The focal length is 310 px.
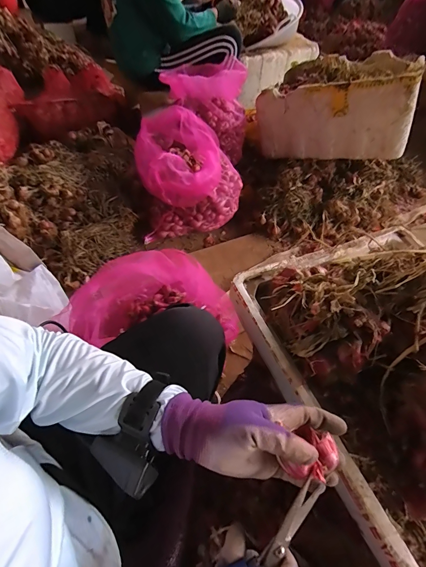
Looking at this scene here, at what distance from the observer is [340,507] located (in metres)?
0.386

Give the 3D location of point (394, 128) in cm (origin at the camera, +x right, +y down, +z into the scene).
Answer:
(66.6, -57.1, 112.6)

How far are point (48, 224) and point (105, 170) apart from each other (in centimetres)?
30.8

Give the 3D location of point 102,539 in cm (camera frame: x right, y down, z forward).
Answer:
(-12.4, 28.9, 34.5)

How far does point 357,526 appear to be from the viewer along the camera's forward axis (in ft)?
1.224

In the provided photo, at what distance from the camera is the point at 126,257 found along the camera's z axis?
69.4 cm

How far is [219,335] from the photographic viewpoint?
1.415ft

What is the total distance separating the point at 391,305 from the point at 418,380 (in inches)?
4.26

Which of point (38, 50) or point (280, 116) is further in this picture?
point (38, 50)

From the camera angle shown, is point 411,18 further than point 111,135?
Yes

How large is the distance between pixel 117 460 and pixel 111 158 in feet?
3.837

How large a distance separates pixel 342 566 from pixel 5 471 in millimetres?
392

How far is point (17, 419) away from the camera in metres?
0.308

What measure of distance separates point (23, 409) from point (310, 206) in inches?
44.06

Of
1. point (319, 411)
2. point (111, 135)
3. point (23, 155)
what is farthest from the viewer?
point (111, 135)

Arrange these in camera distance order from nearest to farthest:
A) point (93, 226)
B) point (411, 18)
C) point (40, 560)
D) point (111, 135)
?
point (40, 560)
point (93, 226)
point (111, 135)
point (411, 18)

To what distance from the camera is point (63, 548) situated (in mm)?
252

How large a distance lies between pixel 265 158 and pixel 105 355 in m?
1.338

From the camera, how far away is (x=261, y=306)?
0.497m

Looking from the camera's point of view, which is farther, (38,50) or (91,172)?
(38,50)

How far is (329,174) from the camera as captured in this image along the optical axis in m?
1.324

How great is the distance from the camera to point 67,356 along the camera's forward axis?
335 millimetres

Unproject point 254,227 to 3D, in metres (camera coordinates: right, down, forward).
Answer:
(0.160, -0.220, 1.196)
